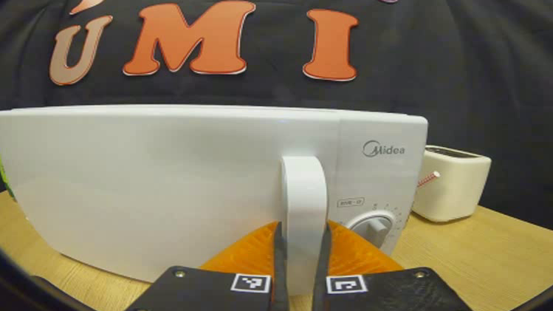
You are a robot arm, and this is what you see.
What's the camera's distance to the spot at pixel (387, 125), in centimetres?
14.4 centimetres.

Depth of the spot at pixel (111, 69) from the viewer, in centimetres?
59.2 centimetres.

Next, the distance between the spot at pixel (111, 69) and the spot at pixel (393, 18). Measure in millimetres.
1051 millimetres.

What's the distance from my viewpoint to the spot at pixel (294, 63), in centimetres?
66.8 centimetres.

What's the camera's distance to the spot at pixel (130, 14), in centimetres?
56.5 centimetres.

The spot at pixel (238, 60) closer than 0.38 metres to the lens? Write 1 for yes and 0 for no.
0

